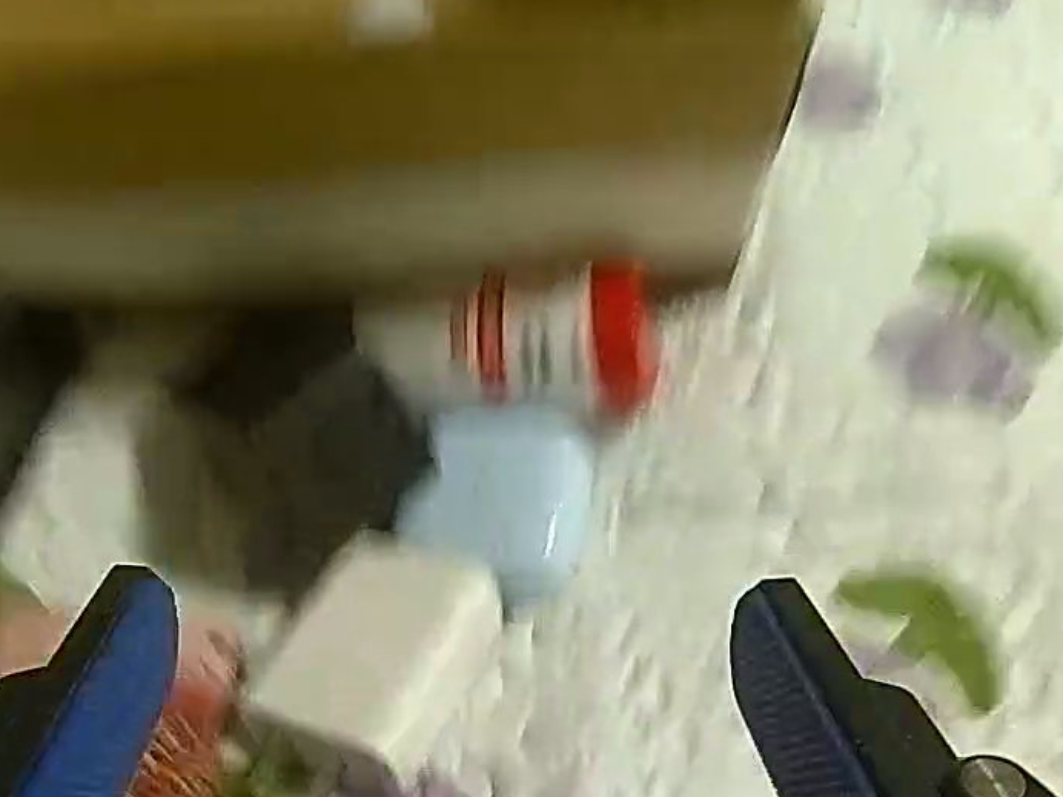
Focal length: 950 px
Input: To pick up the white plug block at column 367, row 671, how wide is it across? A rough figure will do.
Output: Approx. 4 cm
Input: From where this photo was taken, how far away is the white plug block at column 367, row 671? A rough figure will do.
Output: Approx. 19 cm
